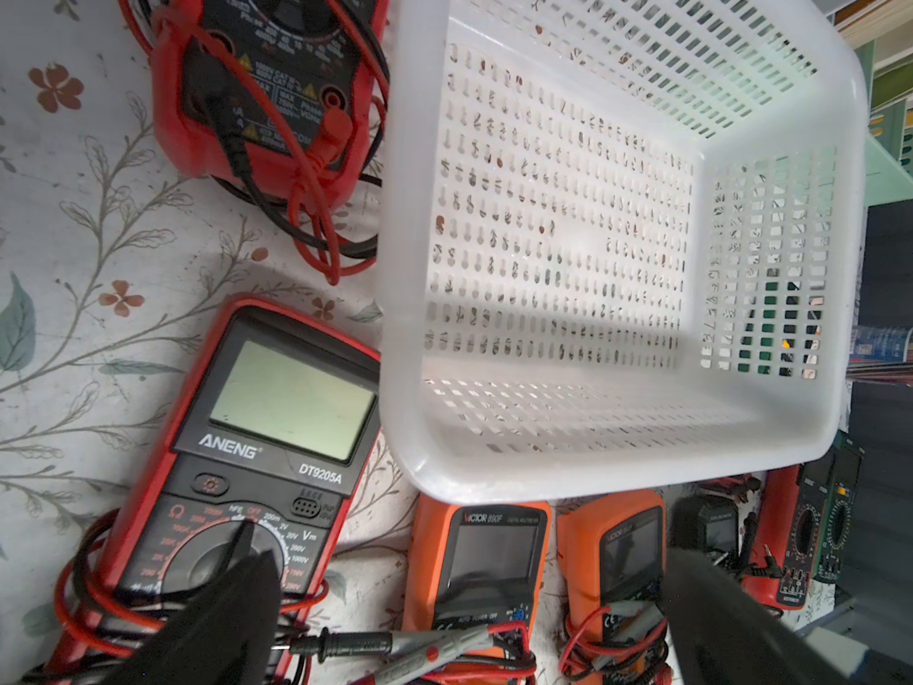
### Would taping a card over the left half of the image leave the red multimeter mostly uncovered?
no

### If the robot grabbed at the view's centre and missed the red multimeter, which way should the next attempt move, right or left?
left

